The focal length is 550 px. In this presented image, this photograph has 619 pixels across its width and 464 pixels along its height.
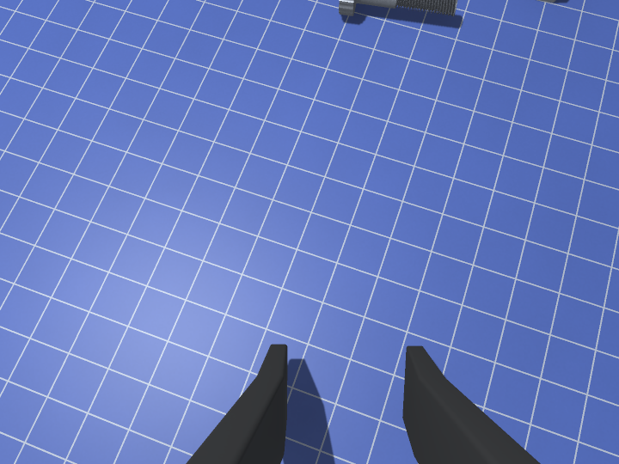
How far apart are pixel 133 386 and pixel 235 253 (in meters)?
0.047

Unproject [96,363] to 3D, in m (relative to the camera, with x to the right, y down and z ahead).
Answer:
(-0.061, 0.038, 0.159)

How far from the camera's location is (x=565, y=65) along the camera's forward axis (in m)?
0.187

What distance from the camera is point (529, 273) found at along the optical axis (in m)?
0.164

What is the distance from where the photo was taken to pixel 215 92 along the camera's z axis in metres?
0.188

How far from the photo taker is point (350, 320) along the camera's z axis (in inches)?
6.33

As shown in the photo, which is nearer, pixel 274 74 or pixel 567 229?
pixel 567 229

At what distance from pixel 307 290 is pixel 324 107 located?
62mm

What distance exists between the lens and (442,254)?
6.56 inches

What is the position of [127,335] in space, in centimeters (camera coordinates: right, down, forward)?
(-5.3, 3.0, 16.1)

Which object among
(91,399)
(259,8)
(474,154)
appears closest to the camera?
(91,399)

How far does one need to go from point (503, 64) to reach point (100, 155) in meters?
0.138

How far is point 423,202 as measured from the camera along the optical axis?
0.172 metres

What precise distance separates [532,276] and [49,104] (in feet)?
0.545

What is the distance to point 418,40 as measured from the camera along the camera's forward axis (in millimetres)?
192

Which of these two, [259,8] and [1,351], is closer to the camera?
[1,351]

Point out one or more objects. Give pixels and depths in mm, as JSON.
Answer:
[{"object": "bolt", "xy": [418, 4], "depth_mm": 187}]

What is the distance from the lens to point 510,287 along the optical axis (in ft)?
0.534
